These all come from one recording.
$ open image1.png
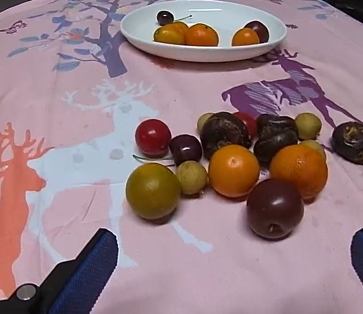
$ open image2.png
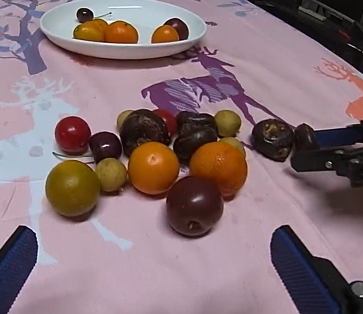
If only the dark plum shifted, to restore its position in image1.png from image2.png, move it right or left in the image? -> right
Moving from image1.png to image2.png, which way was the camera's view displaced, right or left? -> right
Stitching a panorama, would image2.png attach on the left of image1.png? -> no
